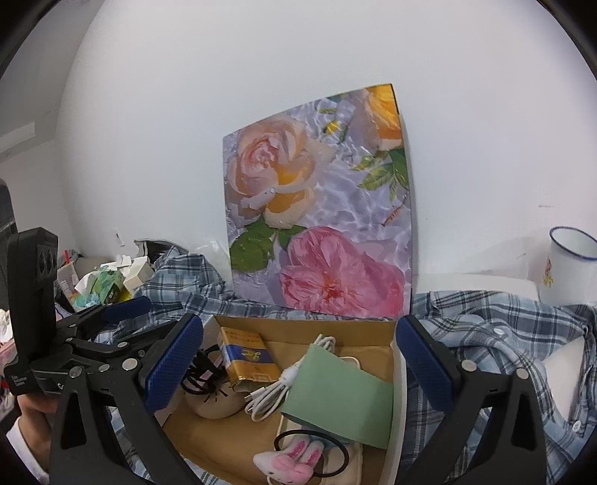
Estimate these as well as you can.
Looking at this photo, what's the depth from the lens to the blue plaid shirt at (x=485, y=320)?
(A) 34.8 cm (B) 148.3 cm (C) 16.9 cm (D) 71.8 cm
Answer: (C) 16.9 cm
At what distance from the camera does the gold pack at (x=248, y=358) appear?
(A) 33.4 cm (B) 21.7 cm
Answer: (B) 21.7 cm
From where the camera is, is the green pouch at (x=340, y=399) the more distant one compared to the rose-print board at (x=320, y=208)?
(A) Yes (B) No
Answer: (B) No
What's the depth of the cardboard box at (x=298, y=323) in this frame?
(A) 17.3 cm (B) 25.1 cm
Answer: (B) 25.1 cm
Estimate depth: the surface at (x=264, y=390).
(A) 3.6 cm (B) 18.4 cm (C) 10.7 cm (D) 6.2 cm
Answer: (B) 18.4 cm
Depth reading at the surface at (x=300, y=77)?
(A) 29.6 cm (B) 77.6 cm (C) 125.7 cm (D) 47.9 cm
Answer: (A) 29.6 cm
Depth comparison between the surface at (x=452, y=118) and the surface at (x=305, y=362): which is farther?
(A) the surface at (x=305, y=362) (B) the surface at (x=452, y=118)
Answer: (B) the surface at (x=452, y=118)
